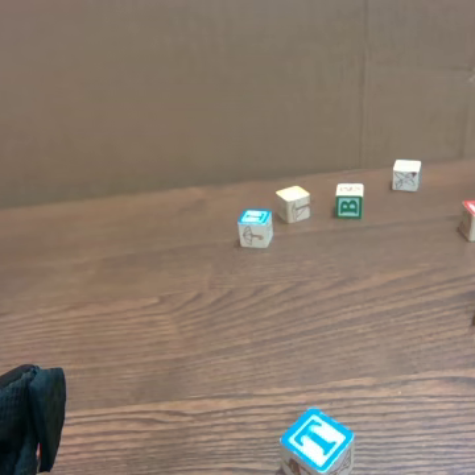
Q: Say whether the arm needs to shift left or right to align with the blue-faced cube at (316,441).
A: right
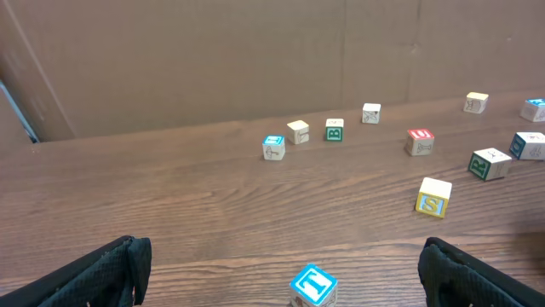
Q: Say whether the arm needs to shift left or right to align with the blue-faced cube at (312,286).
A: right
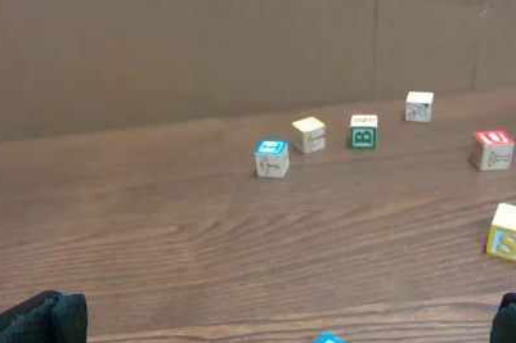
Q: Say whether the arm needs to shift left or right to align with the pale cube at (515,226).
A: right
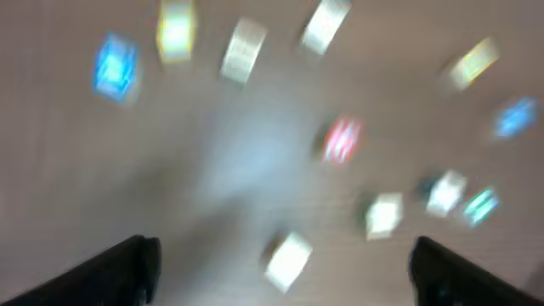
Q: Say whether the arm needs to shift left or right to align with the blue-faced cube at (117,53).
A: left
